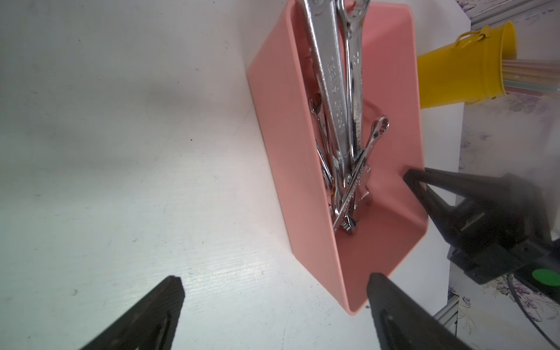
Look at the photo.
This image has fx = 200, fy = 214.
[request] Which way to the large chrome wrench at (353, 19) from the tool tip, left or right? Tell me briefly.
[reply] Looks like right.
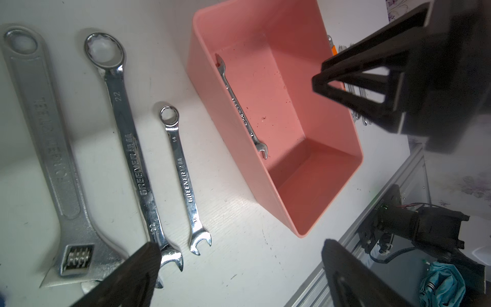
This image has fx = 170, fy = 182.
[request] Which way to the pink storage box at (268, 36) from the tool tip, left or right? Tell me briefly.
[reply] Looks like right.
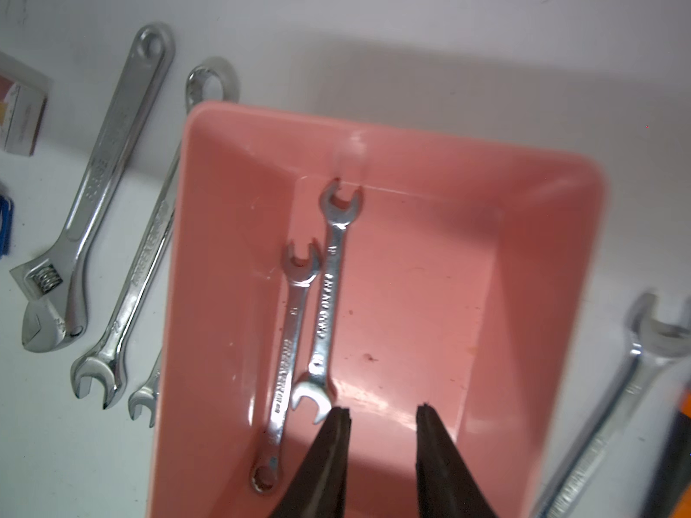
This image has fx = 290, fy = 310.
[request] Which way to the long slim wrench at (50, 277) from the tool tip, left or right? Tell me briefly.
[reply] Looks like left.
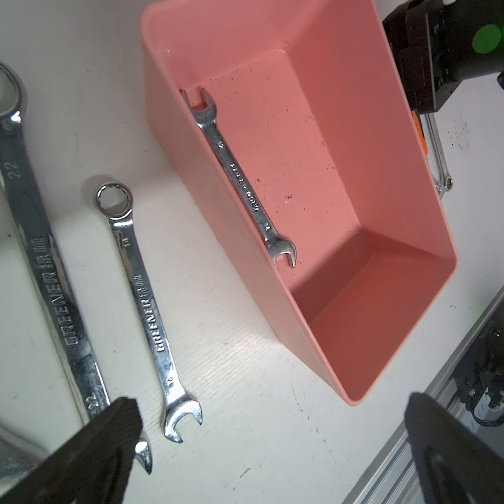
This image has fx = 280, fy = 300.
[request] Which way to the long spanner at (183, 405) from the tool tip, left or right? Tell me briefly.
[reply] Looks like left.
